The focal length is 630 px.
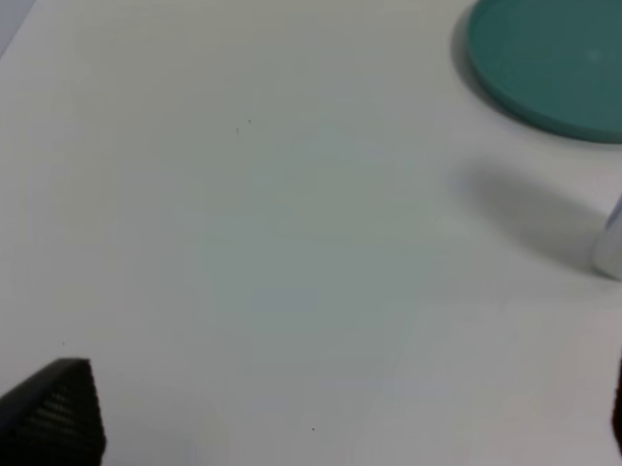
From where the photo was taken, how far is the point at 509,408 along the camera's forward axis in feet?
1.11

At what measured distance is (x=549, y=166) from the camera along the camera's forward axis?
455 mm

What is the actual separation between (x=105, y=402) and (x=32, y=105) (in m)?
0.27

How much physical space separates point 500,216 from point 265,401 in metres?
0.20

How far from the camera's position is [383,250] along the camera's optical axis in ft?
1.34

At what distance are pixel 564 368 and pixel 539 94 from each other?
23.6 centimetres

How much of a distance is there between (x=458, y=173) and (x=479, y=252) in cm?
7.1

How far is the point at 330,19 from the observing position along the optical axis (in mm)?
577

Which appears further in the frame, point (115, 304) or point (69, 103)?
point (69, 103)

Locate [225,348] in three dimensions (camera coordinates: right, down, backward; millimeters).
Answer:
(-48, 66, -363)

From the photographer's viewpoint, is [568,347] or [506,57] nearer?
[568,347]

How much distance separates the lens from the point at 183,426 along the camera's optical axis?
0.34 m

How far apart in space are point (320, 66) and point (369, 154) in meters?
0.11

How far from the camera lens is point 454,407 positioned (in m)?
0.34

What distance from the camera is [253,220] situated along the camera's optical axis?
0.42 metres

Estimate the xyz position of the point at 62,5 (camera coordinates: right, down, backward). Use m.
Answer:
(-0.230, -0.210, -0.591)

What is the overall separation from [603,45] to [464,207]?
0.23 m

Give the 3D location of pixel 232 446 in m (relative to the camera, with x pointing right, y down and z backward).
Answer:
(-0.040, 0.109, -0.328)

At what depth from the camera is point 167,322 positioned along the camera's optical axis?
1.229ft

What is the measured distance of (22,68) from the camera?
530 mm

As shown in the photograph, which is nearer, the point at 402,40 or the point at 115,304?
the point at 115,304
